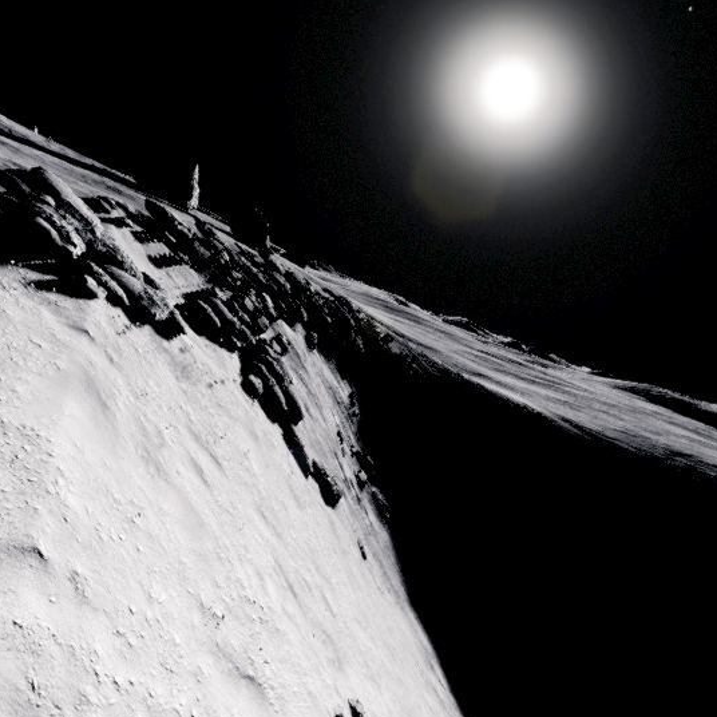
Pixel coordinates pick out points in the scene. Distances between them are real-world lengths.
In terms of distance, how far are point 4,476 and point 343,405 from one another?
21.2 m

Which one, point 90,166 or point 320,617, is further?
point 90,166

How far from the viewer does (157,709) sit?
3494mm

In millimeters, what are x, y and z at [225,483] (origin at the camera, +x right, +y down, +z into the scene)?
(-2671, 2496, 8234)

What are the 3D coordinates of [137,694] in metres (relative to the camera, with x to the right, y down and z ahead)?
(-1.89, 2.86, 3.38)

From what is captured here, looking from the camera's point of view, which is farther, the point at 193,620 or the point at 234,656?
the point at 234,656

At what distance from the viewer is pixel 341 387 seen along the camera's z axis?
25977mm

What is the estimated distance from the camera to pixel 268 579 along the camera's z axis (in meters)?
7.47

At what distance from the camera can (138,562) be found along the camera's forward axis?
4434 mm

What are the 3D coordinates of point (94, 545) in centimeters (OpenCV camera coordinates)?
(-258, 182, 394)

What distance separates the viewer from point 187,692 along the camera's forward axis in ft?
13.1

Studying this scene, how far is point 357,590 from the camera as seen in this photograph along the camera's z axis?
13.5 m

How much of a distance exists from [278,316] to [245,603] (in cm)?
1722

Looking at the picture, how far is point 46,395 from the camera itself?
4.78 meters

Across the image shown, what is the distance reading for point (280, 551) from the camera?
8995 millimetres

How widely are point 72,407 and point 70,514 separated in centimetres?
158

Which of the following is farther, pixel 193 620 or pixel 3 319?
pixel 3 319

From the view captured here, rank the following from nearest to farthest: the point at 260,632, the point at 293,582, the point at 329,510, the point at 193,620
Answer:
the point at 193,620 < the point at 260,632 < the point at 293,582 < the point at 329,510

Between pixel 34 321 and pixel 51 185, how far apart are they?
15.0 ft

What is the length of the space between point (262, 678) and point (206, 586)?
4.77ft

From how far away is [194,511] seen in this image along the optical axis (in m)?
6.40

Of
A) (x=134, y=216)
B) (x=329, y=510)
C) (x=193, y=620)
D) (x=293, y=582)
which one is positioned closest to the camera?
(x=193, y=620)

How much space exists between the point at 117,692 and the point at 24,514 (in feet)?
5.42
